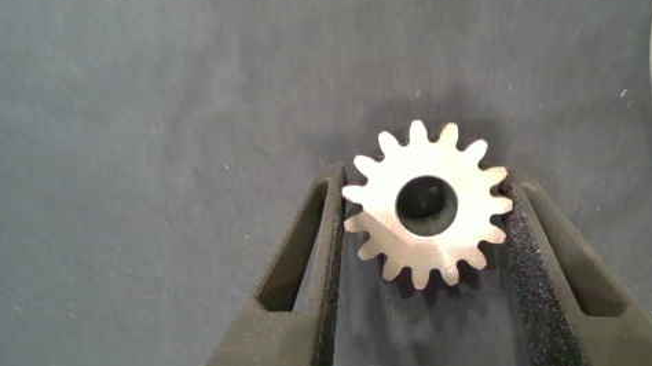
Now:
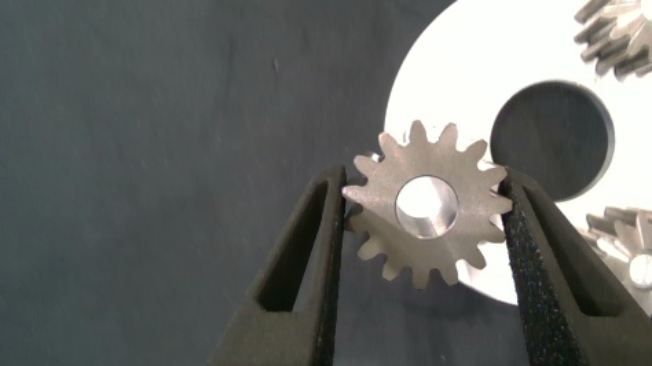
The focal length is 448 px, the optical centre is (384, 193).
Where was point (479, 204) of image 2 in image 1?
moved
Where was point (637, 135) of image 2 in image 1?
out of view
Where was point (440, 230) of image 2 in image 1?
moved
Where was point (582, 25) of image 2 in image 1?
out of view
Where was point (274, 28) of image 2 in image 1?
out of view
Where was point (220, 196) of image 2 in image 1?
[395, 18]
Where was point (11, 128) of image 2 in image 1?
out of view
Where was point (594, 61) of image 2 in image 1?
out of view
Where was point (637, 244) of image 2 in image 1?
out of view
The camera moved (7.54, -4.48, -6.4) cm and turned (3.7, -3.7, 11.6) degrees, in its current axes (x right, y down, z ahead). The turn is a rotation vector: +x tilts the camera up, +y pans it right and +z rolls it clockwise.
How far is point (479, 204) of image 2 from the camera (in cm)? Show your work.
In image 1: it moved, so can't triangulate
Depth by eye ≈ 10.9 cm
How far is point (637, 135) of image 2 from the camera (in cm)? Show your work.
In image 1: out of view, so can't triangulate
Depth by eye ≈ 18.2 cm
